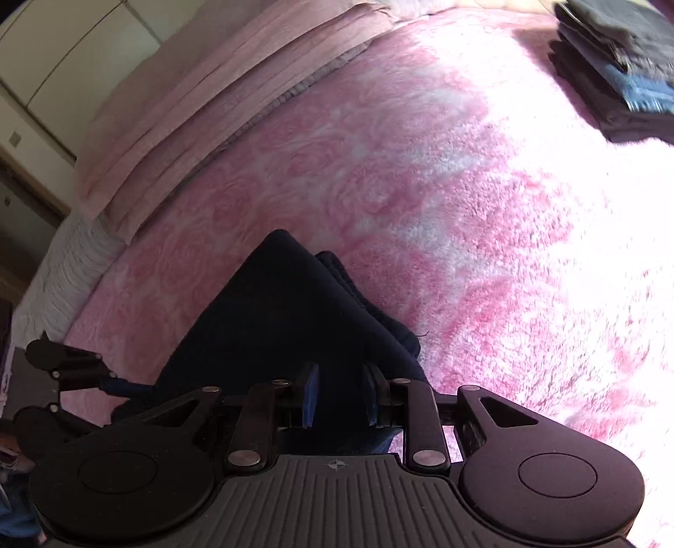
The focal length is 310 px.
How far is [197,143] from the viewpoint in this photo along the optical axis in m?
0.494

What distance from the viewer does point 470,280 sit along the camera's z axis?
0.197 m

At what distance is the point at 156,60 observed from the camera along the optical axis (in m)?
0.392

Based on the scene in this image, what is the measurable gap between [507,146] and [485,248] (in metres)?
0.120

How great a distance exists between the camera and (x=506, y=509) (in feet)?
0.125

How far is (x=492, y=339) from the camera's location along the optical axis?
0.559ft

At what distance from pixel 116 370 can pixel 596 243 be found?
20.90 inches

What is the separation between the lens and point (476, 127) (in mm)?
263

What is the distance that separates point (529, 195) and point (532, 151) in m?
0.059

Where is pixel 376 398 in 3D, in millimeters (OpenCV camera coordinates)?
(15, 34, 97)

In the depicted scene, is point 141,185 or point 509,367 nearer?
point 509,367

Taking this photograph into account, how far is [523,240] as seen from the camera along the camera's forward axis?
189mm

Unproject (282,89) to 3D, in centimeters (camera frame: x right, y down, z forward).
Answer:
(-8.3, -35.5, 46.9)

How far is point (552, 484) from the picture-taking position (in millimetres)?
40

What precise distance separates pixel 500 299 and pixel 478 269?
0.028 m

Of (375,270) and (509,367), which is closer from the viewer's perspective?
(509,367)

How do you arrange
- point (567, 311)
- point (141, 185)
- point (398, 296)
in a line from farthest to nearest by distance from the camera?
point (141, 185)
point (398, 296)
point (567, 311)

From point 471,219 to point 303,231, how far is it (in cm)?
15.6

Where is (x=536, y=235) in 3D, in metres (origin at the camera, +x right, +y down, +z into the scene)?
(0.146, -0.039, 0.185)

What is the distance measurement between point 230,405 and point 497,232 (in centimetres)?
20.6

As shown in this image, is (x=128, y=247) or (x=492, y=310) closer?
(x=492, y=310)

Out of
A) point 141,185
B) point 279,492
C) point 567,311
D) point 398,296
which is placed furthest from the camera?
point 141,185

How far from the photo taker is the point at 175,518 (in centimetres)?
3.7
